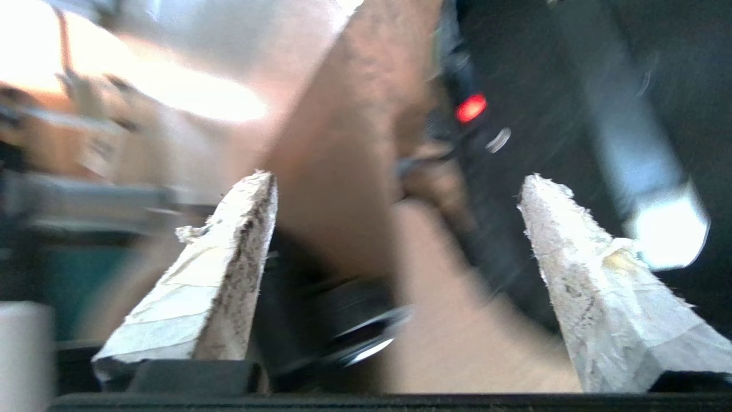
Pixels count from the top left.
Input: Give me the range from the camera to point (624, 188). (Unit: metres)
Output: 0.193
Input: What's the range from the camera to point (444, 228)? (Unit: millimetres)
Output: 458
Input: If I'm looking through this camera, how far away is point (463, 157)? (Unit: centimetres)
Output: 29.0
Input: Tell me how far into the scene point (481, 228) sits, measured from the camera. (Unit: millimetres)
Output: 267
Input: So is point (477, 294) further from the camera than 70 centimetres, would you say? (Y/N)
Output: N
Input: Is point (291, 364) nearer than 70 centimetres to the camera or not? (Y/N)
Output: Y
